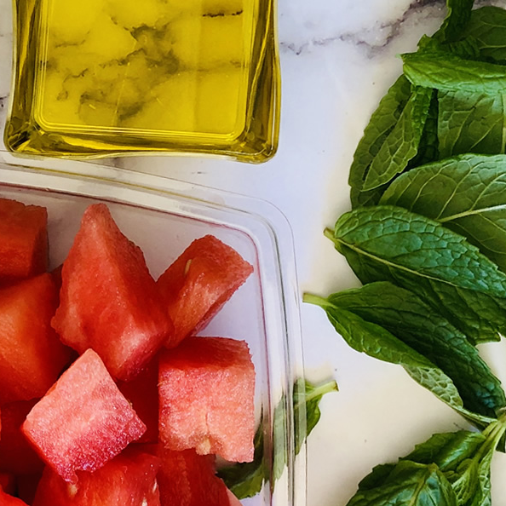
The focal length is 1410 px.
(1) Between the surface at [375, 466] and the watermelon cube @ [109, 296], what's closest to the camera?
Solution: That's the watermelon cube @ [109, 296].
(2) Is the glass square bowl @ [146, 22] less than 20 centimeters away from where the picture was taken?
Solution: Nope
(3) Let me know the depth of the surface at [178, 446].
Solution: It's 35.3 centimeters away.
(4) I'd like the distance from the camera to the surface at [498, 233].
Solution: Roughly 38.6 centimeters from the viewpoint.
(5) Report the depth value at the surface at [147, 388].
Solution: Somewhere near 36.3 centimeters.
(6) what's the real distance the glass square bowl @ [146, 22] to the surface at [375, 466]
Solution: 14.2 centimeters or so.
